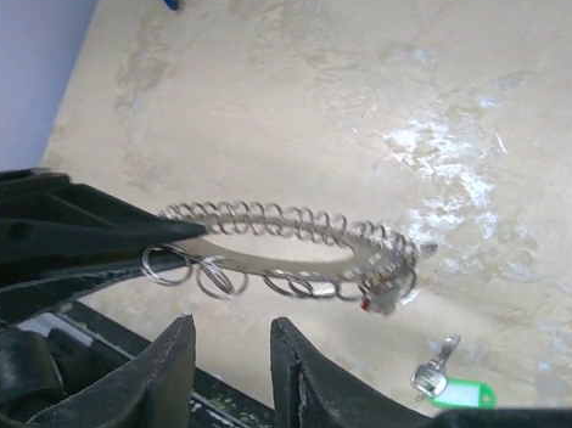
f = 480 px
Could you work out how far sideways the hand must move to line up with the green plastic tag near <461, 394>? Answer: About 176 millimetres right.
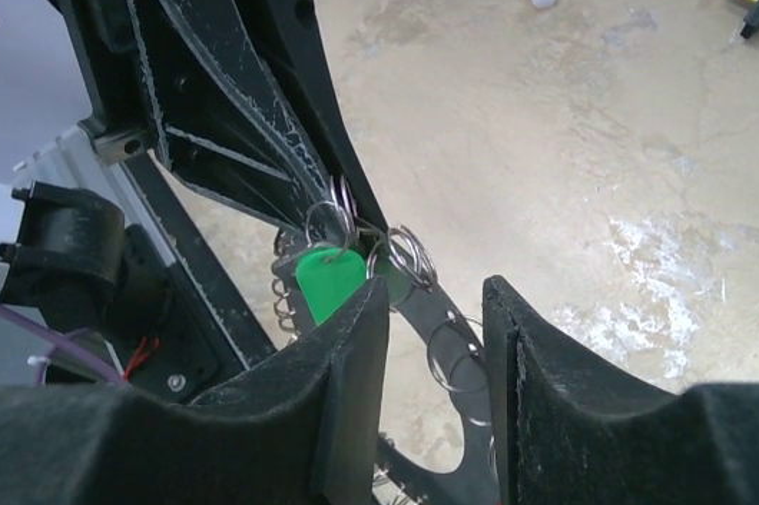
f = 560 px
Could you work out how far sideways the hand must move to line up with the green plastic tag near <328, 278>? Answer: About 32 millimetres left.
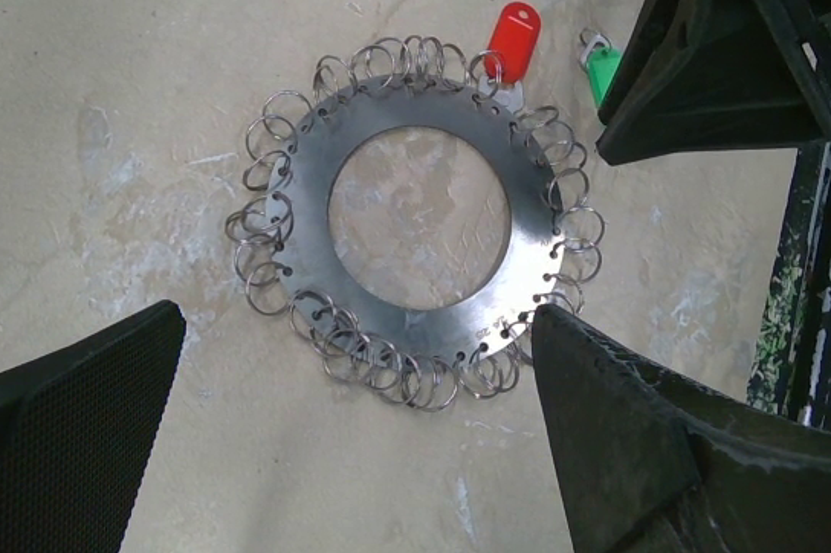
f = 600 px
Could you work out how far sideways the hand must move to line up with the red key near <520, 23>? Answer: About 77 millimetres right.
